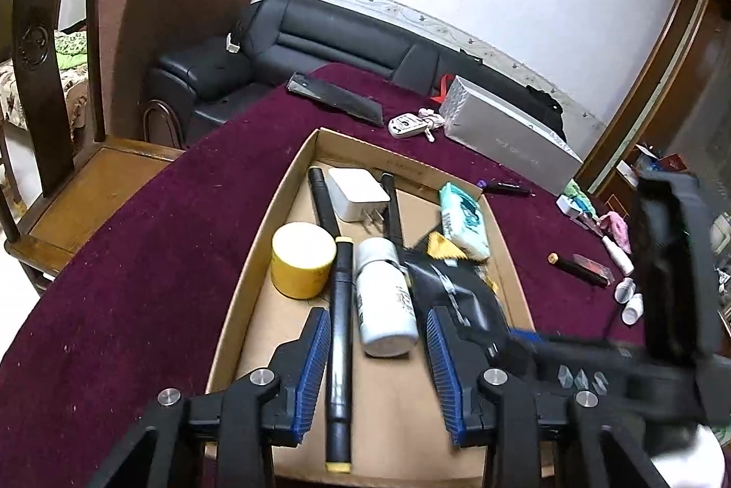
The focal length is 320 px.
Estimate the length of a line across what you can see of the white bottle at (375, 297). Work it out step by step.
Physical size: about 3.1 cm
Edges: (356, 301), (408, 292)
Size in pixels = sqrt((408 - 356)^2 + (301 - 292)^2) = 53 px
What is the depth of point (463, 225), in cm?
28.0
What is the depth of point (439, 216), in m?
0.33
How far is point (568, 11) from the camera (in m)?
1.17
